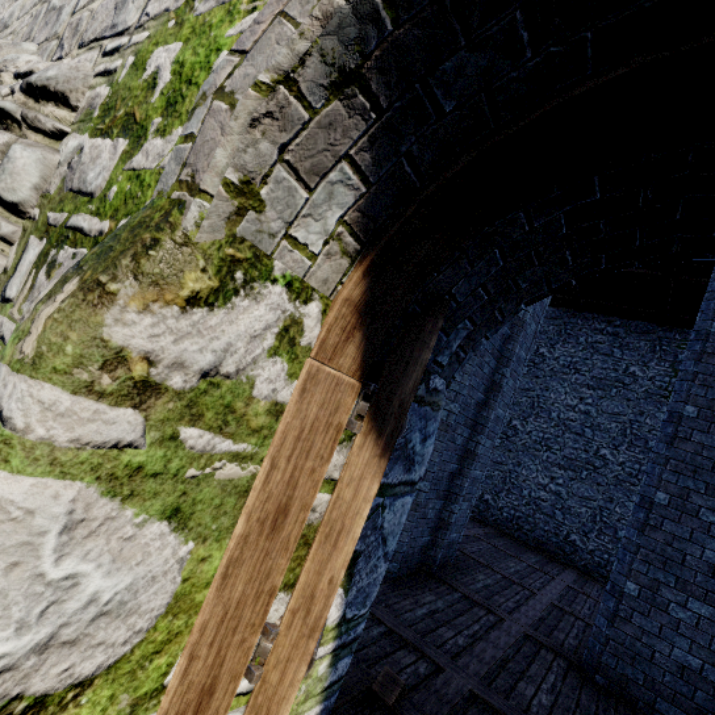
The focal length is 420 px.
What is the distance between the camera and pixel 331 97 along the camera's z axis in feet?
4.25

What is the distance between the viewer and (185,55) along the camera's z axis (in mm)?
1858

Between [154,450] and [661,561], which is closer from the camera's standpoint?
[154,450]

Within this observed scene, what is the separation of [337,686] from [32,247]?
3.11 m

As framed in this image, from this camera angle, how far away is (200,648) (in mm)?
1655

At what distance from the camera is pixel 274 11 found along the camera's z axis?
4.14ft

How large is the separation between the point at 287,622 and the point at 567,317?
1902cm

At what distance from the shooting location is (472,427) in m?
8.44

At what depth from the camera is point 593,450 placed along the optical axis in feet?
52.5

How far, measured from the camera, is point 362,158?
148 cm

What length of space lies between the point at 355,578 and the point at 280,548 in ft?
2.82

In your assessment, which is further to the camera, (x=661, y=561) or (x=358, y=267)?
(x=661, y=561)

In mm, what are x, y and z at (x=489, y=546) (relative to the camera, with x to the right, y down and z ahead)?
(4192, 5985, 12956)

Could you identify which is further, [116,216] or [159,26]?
[159,26]

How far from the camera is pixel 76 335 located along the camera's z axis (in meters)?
1.14

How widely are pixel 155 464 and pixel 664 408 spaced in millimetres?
18476

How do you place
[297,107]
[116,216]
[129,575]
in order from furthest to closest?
1. [116,216]
2. [129,575]
3. [297,107]

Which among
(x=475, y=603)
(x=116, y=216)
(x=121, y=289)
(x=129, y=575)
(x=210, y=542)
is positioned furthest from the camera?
(x=475, y=603)

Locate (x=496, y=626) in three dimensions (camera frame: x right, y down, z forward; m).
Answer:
(2.35, 4.56, 6.89)

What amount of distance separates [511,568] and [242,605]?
457 inches

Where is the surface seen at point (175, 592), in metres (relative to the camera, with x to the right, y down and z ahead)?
(-0.65, 0.84, 1.51)

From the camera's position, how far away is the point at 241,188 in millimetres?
1300

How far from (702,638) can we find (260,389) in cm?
782
